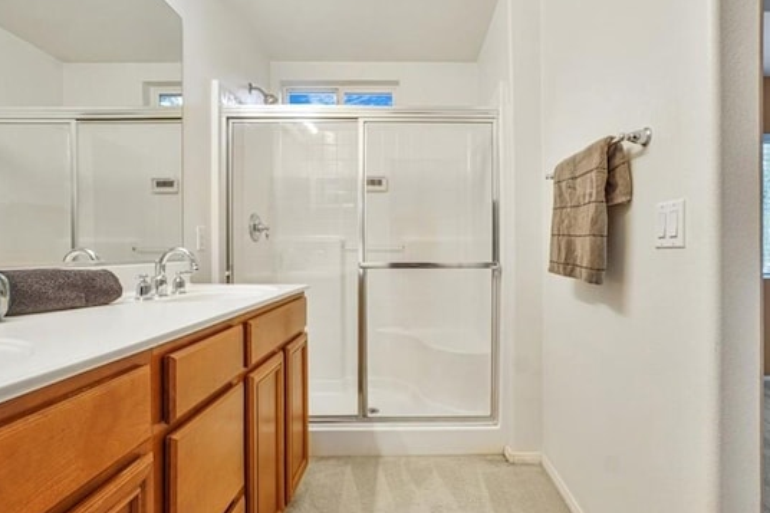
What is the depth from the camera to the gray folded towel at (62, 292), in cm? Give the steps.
Edges: (9, 293), (121, 285)
Real size parallel to the image plane: about 29.7 cm
Size in pixels = sqrt((121 - 9)^2 + (293 - 285)^2) = 112 px
Focal length: about 430 px
Depth = focal length * real size / size in pixels = 430 * 29.7 / 112 = 114.0 cm
